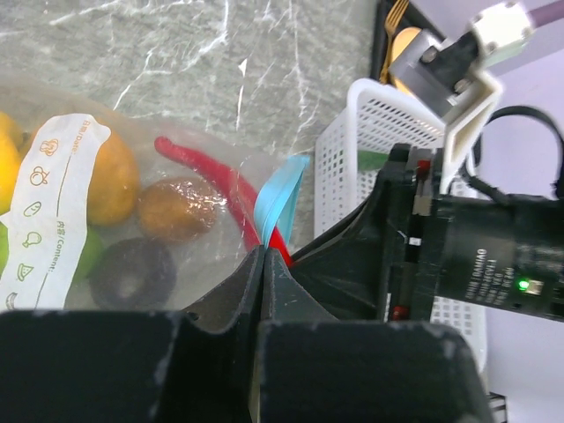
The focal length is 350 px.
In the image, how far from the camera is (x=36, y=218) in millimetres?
192

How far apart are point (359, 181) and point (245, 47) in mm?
240

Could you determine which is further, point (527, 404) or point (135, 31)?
point (527, 404)

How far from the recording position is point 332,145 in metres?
0.417

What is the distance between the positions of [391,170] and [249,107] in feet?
0.960

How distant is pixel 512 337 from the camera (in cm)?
69.0

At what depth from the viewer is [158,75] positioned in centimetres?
35.7

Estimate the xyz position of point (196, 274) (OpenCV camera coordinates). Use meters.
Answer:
(-0.086, 0.062, 0.350)

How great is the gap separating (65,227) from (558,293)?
254 mm

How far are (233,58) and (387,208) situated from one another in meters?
0.327

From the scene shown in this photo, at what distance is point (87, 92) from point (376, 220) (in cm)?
29.0

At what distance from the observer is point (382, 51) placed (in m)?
0.578

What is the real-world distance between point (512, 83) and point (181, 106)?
782mm

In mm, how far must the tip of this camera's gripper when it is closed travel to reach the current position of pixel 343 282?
73

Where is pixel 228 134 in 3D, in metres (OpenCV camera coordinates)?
(-0.060, -0.091, 0.397)

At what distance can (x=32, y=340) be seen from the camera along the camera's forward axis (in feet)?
0.105

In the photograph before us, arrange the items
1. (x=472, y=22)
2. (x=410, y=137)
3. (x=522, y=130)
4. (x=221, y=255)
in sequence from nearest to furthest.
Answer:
(x=472, y=22)
(x=221, y=255)
(x=410, y=137)
(x=522, y=130)

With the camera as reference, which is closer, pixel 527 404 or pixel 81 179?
pixel 81 179

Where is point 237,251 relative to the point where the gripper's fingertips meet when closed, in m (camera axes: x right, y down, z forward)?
(-0.042, 0.024, 0.231)

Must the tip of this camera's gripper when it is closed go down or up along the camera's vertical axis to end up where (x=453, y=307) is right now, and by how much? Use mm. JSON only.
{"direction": "down", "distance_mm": 116}

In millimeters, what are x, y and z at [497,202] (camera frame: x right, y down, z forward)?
(109, -6, 173)

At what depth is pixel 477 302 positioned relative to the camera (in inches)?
6.94

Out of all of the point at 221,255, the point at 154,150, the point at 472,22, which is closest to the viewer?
the point at 472,22

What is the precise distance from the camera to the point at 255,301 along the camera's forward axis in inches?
3.47

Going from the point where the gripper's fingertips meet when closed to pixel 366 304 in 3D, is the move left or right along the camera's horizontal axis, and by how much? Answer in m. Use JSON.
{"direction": "right", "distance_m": 0.055}

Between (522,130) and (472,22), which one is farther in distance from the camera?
(522,130)

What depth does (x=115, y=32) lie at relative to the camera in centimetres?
33.7
